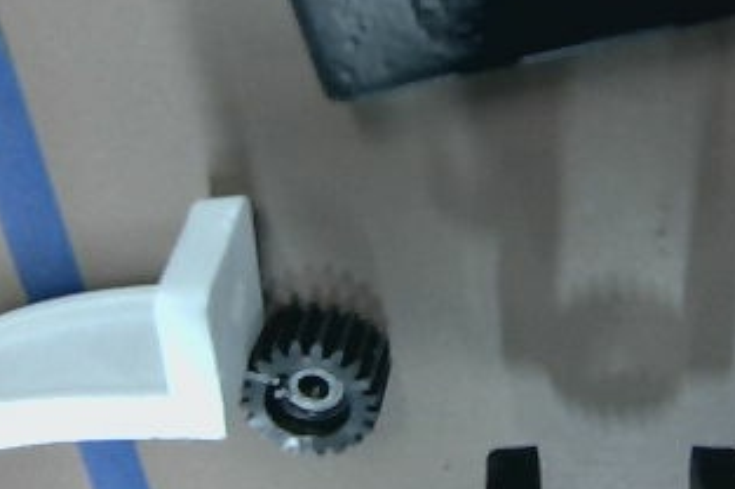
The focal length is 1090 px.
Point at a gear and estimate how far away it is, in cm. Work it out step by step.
Location: (318, 367)
Endpoints: (297, 452), (333, 309)
Span in the image = sqrt((333 - 297)**2 + (452 - 309)**2) = 147 px
Physical span ~ 2.3 cm
Distance from the camera = focal length * physical span / span in the image = 1090 * 2.3 / 147 = 17.1 cm
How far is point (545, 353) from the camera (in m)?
0.172
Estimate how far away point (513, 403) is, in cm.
17.6
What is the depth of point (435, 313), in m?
0.169
